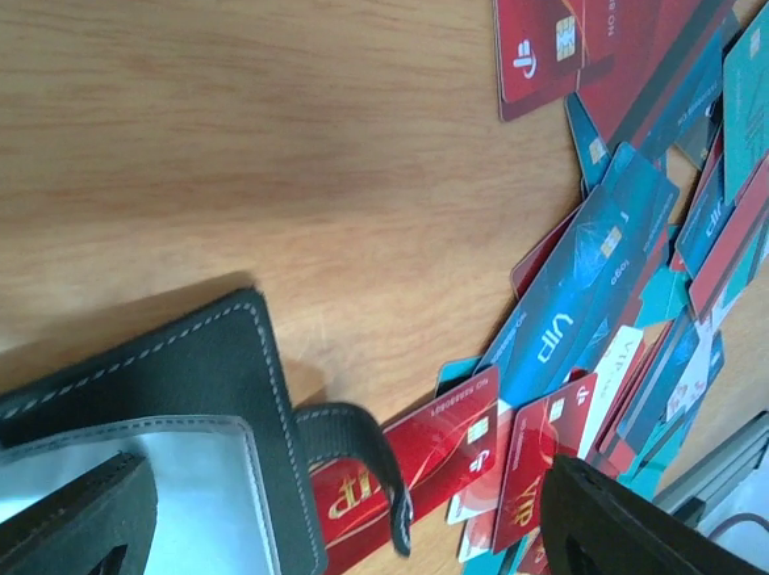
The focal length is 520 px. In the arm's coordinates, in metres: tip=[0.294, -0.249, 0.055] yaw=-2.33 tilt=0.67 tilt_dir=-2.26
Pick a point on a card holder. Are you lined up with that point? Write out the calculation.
Card holder: pixel (209, 364)
Going straight down, the gripper lands at: (249, 392)
Gap right in the picture ≈ -0.009 m
Gap up in the picture ≈ 0.011 m
Picture right, in the arm's axes = (cos(yaw), sin(yaw)) = (cos(-2.33), sin(-2.33)) = (-0.688, -0.725)
Picture up, in the arm's axes = (-sin(yaw), cos(yaw)) = (0.725, -0.688)
Move = gap right × picture right + gap up × picture up = -0.009 × (-0.688, -0.725) + 0.011 × (0.725, -0.688) = (0.014, -0.001) m
Target = tip + move = (0.294, -0.249) + (0.014, -0.001) = (0.308, -0.250) m
Length of the move = √(0.014² + (-0.001)²) = 0.014 m
Lined up (within 0.02 m)? 0.014 < 0.02, so yes
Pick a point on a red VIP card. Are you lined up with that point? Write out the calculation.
Red VIP card: pixel (443, 443)
Going straight down, the gripper lands at: (249, 392)
Gap right in the picture ≈ 0.074 m
Gap up in the picture ≈ -0.052 m
Picture right, in the arm's axes = (cos(yaw), sin(yaw)) = (cos(-2.33), sin(-2.33)) = (-0.688, -0.725)
Picture up, in the arm's axes = (-sin(yaw), cos(yaw)) = (0.725, -0.688)
Move = gap right × picture right + gap up × picture up = 0.074 × (-0.688, -0.725) + (-0.052) × (0.725, -0.688) = (-0.089, -0.018) m
Target = tip + move = (0.294, -0.249) + (-0.089, -0.018) = (0.205, -0.267) m
Length of the move = √((-0.089)² + (-0.018)²) = 0.091 m
Lined up (within 0.02 m)? 0.091 ≥ 0.02, so no
